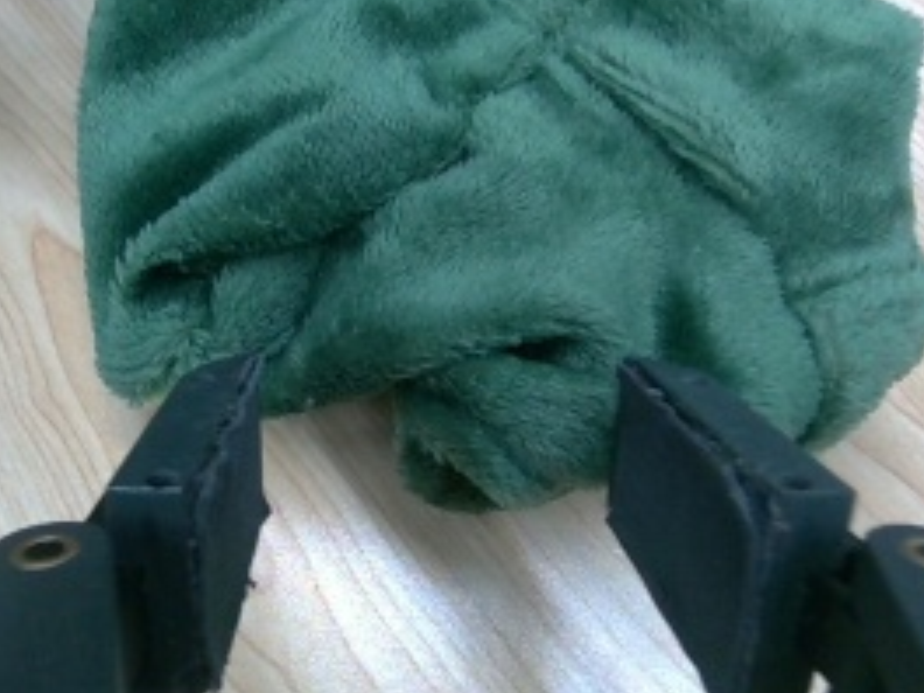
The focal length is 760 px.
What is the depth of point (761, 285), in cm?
12.4
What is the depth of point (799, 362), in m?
0.122
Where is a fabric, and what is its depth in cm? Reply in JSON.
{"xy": [481, 166], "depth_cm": 12.0}
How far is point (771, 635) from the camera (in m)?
0.071
